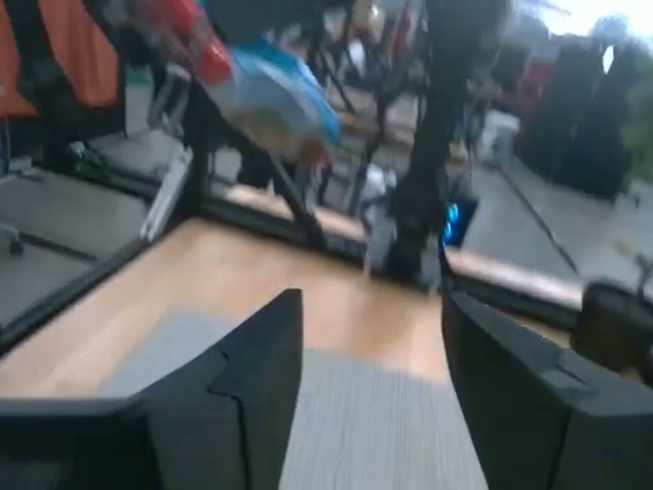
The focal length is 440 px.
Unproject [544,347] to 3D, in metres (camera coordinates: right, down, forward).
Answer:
(0.037, 0.018, 0.074)

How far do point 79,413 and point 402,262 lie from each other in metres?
0.667

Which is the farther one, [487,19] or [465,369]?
[487,19]

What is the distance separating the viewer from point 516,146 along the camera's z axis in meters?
4.688

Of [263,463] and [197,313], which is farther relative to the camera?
[197,313]

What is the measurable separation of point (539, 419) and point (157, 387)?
0.056 meters

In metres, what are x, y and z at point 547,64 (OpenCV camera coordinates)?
(2.197, -1.791, 4.301)

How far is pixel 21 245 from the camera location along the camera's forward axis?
1.818 meters

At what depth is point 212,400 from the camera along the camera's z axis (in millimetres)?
58

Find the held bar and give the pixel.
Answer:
(271,106)

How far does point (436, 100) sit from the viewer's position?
56.0 centimetres

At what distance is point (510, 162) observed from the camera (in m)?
4.760

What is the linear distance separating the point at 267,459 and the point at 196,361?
2.1 cm

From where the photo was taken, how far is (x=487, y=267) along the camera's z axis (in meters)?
0.800

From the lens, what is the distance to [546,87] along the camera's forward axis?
4.377 m

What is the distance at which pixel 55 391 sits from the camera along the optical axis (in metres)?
0.372

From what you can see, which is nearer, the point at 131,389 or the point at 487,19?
the point at 131,389

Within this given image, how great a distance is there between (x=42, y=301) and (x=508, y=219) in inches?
157.93
